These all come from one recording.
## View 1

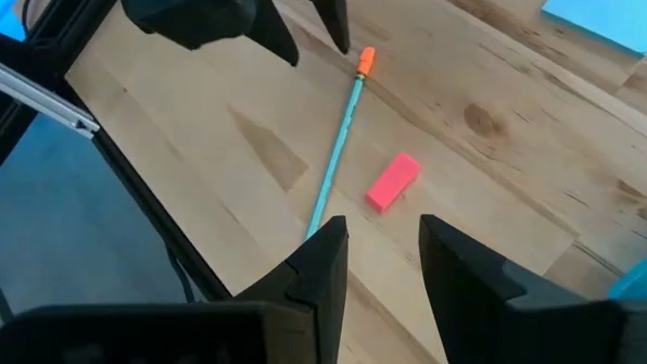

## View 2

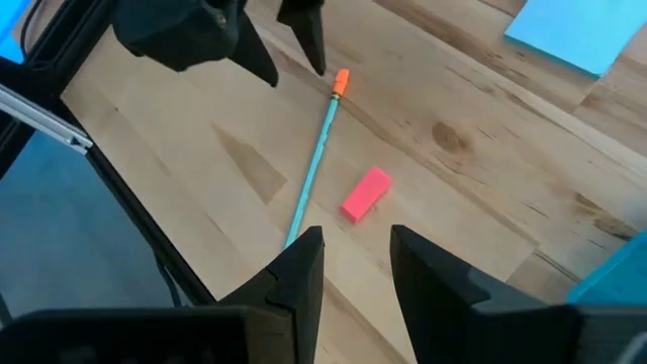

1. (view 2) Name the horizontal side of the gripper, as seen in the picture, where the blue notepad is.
right
